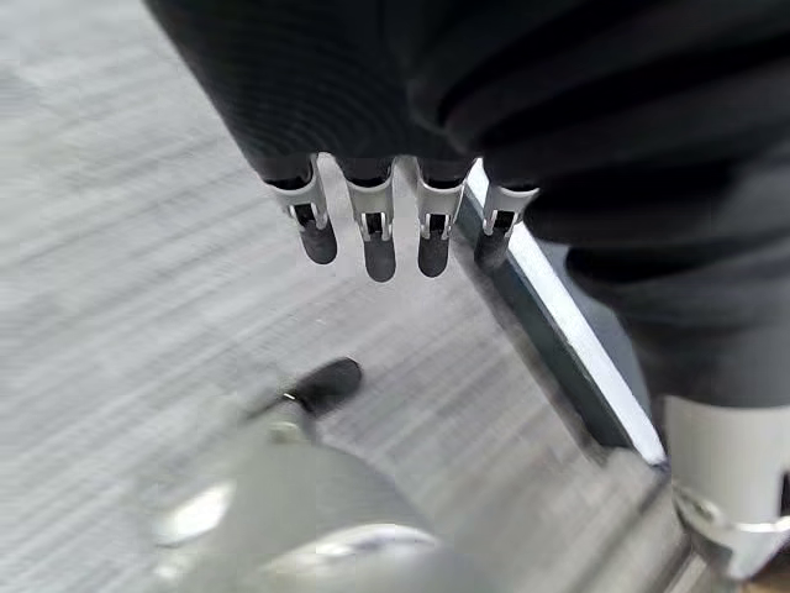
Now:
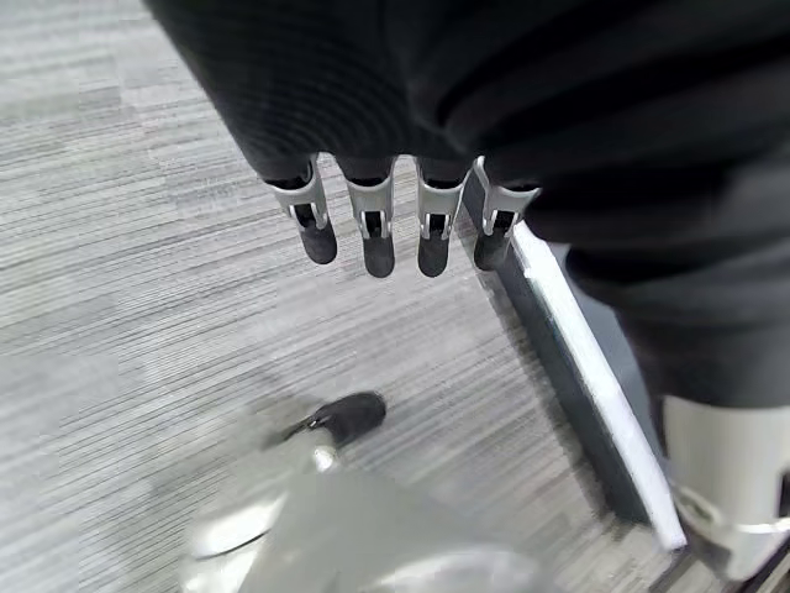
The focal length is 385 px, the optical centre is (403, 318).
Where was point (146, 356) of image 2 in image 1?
[102, 352]
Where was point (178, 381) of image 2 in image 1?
[141, 372]
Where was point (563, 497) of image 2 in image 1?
[545, 432]
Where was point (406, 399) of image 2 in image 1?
[383, 361]
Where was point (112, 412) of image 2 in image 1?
[79, 413]
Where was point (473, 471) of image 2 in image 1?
[456, 420]
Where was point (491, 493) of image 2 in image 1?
[476, 438]
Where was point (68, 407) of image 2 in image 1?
[32, 414]
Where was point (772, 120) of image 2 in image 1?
on the gripper
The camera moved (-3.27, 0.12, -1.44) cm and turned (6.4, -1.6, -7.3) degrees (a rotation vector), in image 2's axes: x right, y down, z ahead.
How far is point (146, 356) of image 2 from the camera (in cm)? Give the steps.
Same point in image 1: (102, 352)
Lens distortion: small
Without the rotation = (102, 352) rotated by (-6.4, 1.6, 7.3) degrees = (111, 357)
Disparity in x = 111 - 146 = -35 px
Pixels from centre = 111 - 403 = -292 px
Depth = (focal length × move right - pixels from centre × move ahead) / disparity = (385 × (-3.27) - (-292) × (-1.44)) / (-35) = (-1258.95 - 420.48) / (-35) = -1679.43 / (-35) = 48.0 cm
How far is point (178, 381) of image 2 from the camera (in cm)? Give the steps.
Same point in image 1: (141, 372)
Lens distortion: small
Without the rotation = (141, 372) rotated by (-6.4, 1.6, 7.3) degrees = (145, 382)
Disparity in x = 145 - 178 = -33 px
Pixels from centre = 145 - 403 = -258 px
Depth = (focal length × move right - pixels from centre × move ahead) / disparity = (385 × (-3.27) - (-258) × (-1.44)) / (-33) = (-1258.95 - 371.52) / (-33) = -1630.47 / (-33) = 49.4 cm
